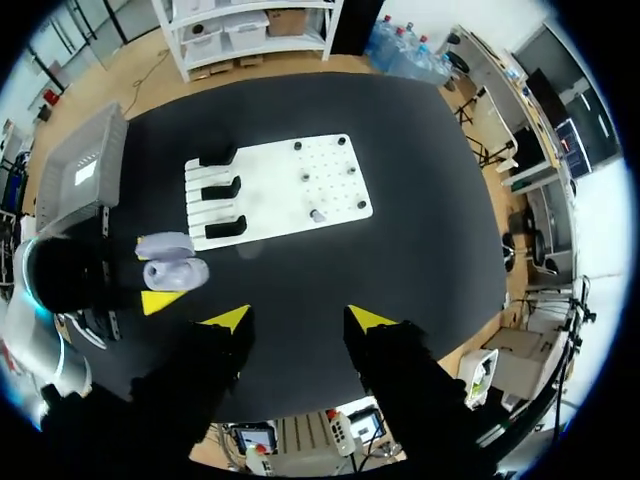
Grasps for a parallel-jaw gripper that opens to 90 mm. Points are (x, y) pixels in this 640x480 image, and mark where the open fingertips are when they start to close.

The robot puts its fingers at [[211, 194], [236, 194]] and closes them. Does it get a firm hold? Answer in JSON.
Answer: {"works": false, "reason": "too_narrow"}

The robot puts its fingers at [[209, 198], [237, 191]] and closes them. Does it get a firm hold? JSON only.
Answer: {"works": false, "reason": "too_narrow"}

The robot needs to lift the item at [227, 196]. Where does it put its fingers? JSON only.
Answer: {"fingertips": [[222, 182], [225, 206]]}

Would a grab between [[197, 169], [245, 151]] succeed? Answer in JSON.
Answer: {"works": true}

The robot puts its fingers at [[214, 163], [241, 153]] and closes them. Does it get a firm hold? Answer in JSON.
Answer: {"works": false, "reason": "finger_hits_object"}

